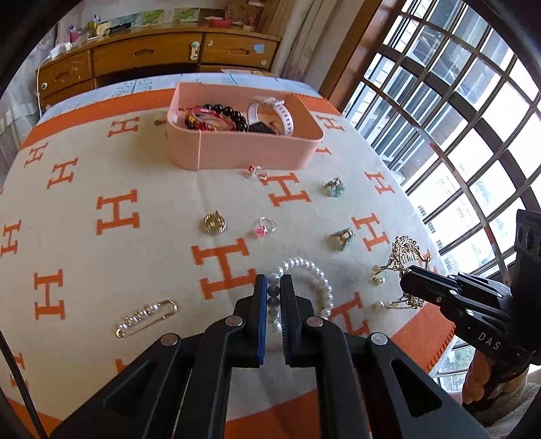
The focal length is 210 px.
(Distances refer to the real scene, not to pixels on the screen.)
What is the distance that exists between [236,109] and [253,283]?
24.8 cm

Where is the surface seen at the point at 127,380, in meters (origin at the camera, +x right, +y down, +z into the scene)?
(-0.045, 0.048, 0.041)

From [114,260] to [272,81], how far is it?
1.551ft

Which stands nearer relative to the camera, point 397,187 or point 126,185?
point 126,185

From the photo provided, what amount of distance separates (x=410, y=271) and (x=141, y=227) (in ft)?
0.754

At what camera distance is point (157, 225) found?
16.0cm

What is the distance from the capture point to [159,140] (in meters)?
0.209

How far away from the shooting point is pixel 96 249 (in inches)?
5.16

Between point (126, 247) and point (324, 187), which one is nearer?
point (126, 247)

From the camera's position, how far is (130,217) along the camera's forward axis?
155mm

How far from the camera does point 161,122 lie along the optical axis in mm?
226

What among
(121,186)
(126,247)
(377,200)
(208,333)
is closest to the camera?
(208,333)

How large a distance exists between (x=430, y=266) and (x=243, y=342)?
294 millimetres

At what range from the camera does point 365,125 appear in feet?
2.547

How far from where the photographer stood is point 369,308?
175 mm

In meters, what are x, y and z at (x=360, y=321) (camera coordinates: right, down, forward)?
(0.084, 0.086, 0.166)

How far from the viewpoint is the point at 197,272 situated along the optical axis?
15.1 centimetres

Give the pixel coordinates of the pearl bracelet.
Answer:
(312, 270)
